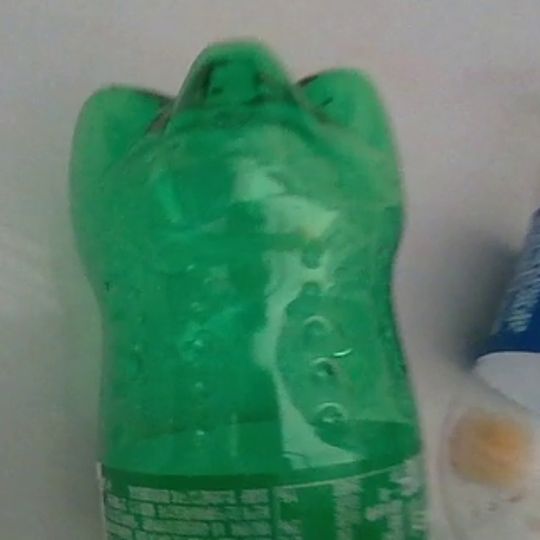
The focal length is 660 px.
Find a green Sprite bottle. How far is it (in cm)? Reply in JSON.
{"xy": [246, 437], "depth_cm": 9.9}
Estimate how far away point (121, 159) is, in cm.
11.2
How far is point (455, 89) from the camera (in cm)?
17.9
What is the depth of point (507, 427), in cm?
14.6
